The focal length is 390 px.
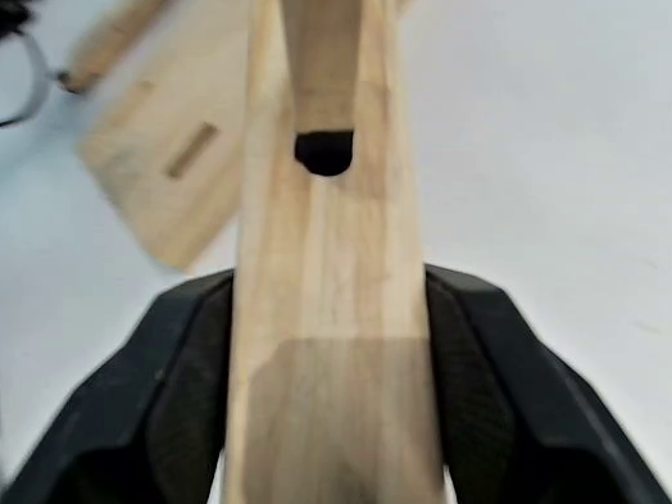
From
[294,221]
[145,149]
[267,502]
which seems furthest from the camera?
[145,149]

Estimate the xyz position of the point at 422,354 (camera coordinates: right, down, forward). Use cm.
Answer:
(1.7, 2.1, 7.9)

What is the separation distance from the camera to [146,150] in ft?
0.80

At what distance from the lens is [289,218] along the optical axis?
88mm

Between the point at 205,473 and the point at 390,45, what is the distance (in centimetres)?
11.6

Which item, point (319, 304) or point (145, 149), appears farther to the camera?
point (145, 149)

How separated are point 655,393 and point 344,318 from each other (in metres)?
0.10

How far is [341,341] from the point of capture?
0.08m

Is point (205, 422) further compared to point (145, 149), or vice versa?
point (145, 149)

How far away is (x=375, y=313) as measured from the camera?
0.08 meters

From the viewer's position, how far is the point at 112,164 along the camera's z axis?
0.25 m

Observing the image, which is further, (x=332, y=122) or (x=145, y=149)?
(x=145, y=149)

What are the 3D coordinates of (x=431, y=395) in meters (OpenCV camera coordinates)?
(0.019, 0.028, 0.076)

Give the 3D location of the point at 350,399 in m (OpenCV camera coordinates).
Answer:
(0.003, 0.028, 0.073)

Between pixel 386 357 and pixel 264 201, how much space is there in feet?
0.14

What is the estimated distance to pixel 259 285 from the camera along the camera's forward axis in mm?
82

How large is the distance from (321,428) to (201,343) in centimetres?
2.7

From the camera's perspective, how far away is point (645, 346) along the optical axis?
0.12 metres

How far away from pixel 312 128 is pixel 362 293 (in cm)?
3.7

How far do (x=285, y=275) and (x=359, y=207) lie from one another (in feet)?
0.08

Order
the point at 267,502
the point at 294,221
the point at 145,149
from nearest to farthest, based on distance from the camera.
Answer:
the point at 267,502 → the point at 294,221 → the point at 145,149

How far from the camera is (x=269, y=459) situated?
0.227 ft

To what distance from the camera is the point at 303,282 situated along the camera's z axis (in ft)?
0.27
